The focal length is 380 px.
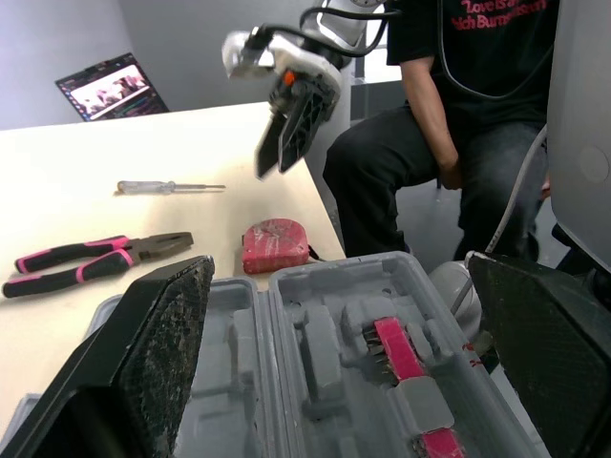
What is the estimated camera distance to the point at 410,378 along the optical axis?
212 millimetres

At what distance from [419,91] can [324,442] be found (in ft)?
2.70

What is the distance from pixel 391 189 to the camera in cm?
86.8

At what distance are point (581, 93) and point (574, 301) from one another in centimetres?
20.3

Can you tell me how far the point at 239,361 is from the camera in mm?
232

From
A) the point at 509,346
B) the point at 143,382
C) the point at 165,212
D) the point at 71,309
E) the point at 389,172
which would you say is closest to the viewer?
the point at 143,382

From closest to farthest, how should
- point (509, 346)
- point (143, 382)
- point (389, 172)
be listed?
point (143, 382) → point (509, 346) → point (389, 172)

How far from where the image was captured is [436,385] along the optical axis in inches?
8.24

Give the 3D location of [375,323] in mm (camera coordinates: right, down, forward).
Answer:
(44, 62, 245)

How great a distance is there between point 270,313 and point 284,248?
7.1 centimetres

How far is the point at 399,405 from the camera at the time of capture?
206mm

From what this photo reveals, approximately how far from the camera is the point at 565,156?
9.51 inches

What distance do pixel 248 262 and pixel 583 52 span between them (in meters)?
0.26

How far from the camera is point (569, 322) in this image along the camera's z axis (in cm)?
6.5

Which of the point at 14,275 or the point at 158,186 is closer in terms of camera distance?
the point at 14,275

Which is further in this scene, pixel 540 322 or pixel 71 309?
pixel 71 309

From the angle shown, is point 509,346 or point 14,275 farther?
point 14,275

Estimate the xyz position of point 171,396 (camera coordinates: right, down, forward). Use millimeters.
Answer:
(-26, 32, 70)

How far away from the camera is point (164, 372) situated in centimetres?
6.8

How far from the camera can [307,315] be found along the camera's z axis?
0.853 feet

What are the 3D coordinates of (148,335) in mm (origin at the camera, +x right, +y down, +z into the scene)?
(-27, 18, 63)

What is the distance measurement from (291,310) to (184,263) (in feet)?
0.60

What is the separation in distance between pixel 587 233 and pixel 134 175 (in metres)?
0.45
